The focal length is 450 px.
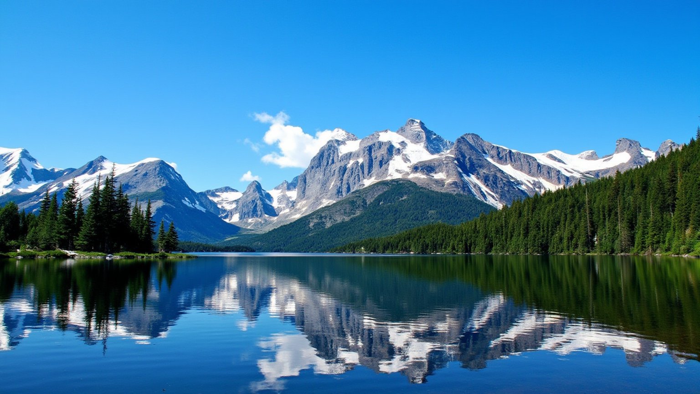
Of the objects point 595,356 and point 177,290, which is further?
point 177,290

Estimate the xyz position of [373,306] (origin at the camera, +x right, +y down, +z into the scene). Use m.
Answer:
(2.00, 9.36, 38.53)

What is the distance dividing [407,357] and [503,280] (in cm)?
4289

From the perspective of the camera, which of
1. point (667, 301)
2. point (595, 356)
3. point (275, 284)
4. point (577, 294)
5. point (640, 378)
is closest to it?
point (640, 378)

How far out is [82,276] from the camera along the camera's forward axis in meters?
58.0

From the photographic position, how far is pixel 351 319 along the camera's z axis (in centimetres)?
3212

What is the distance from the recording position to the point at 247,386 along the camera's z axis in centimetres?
1678

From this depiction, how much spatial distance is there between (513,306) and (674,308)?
35.6 ft

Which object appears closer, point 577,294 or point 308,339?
point 308,339

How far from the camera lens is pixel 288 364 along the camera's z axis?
794 inches

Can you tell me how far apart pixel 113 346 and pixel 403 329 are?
1613cm

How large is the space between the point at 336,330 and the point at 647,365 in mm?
16273

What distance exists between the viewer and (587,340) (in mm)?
24156

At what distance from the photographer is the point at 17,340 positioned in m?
22.9

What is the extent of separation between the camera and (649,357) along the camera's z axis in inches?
806

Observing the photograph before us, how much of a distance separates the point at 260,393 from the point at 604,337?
1924 centimetres

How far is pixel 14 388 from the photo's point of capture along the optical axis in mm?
15914

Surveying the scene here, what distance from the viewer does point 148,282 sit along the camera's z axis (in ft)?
185

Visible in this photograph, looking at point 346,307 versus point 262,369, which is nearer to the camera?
point 262,369

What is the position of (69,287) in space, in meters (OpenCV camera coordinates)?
(-28.41, 9.12, 45.69)

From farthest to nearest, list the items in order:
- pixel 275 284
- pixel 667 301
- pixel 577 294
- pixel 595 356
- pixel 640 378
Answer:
pixel 275 284, pixel 577 294, pixel 667 301, pixel 595 356, pixel 640 378

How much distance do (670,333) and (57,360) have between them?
101 feet

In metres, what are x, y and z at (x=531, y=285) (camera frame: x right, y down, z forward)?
(21.15, 10.27, 52.53)
